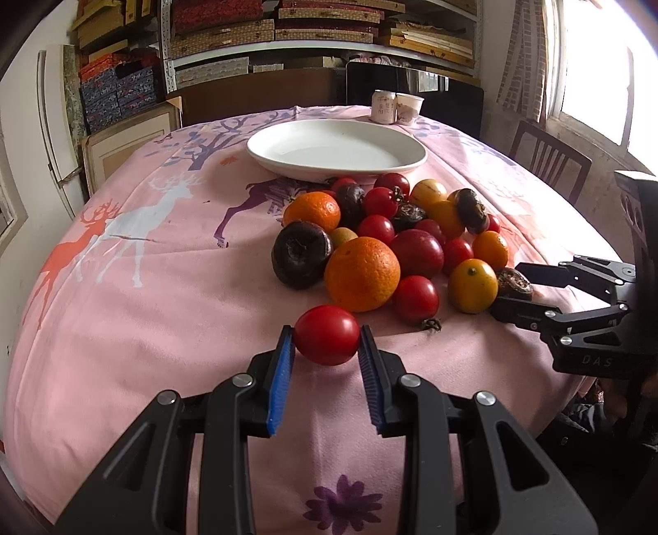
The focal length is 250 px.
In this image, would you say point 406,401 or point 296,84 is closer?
point 406,401

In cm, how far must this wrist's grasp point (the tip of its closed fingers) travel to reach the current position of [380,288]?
4.0

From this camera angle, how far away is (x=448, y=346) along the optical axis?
13.3 centimetres

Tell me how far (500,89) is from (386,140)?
1522mm

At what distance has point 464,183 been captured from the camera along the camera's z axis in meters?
0.314

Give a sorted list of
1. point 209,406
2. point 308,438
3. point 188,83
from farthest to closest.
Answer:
point 188,83
point 308,438
point 209,406

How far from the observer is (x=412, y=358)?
5.06 inches

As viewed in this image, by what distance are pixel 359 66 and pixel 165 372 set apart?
1418 millimetres

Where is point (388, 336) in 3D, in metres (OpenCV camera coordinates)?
(0.036, 0.038, 0.140)

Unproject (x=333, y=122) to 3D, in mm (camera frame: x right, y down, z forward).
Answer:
(16, -278, 417)

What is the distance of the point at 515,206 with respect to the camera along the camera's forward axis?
0.279m

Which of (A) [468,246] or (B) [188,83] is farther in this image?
(B) [188,83]

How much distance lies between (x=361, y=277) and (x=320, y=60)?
1.445 m

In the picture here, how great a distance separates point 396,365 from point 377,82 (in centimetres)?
142.0

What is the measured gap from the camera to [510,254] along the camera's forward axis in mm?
204

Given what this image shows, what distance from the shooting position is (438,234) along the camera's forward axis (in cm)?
18.6

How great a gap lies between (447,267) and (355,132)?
1.149ft

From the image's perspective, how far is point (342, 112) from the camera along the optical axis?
0.631 m

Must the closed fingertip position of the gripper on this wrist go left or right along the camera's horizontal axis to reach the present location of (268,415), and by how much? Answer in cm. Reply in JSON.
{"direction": "left", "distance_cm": 1.7}

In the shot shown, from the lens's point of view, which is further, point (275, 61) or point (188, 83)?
point (275, 61)

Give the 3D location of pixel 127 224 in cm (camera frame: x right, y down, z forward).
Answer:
(-24.0, -5.7, 23.4)

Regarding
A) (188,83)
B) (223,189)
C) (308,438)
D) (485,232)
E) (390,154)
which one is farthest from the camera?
(188,83)

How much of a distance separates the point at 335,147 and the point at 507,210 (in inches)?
11.00

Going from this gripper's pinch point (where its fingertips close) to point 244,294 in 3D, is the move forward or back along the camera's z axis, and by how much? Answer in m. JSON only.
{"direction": "forward", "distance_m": 0.040}

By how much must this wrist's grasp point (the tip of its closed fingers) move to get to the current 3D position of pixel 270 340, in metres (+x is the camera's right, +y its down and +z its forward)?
(-0.032, 0.006, 0.013)

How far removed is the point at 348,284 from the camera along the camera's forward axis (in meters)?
0.139

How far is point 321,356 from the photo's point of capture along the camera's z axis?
4.29 inches
